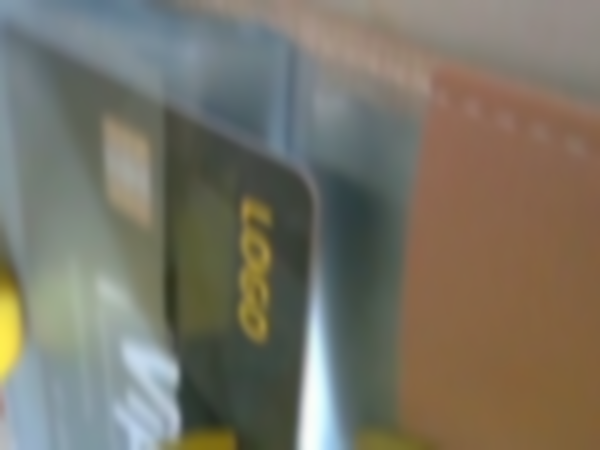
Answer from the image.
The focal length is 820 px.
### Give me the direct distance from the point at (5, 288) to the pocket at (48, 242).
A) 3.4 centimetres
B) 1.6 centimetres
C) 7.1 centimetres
B

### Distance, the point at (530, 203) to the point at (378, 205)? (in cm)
1.6 centimetres

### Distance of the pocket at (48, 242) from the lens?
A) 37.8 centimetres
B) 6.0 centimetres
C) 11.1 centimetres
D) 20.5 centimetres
C

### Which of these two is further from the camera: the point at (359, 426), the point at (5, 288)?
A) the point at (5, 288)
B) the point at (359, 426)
A

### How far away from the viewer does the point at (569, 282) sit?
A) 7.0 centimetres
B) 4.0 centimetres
A

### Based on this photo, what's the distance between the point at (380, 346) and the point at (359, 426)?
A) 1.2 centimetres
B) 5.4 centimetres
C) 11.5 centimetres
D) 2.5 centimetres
A

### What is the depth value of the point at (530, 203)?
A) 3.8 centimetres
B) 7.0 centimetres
B

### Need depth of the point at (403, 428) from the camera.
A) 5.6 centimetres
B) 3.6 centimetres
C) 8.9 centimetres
C

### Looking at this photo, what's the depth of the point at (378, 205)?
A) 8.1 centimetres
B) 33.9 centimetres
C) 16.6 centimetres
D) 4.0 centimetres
A

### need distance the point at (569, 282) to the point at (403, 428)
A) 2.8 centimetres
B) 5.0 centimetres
A

